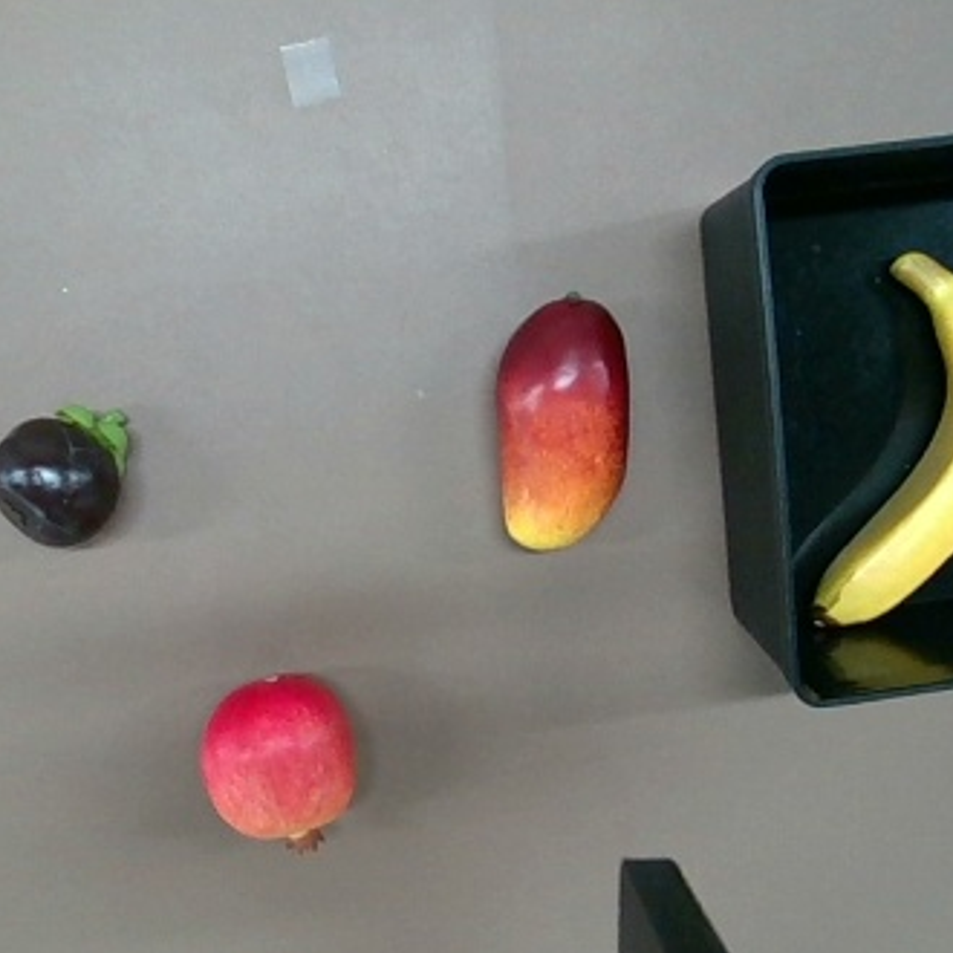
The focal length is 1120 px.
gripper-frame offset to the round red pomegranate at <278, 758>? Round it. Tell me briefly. Shift 3 cm left, 11 cm down and 36 cm forward.
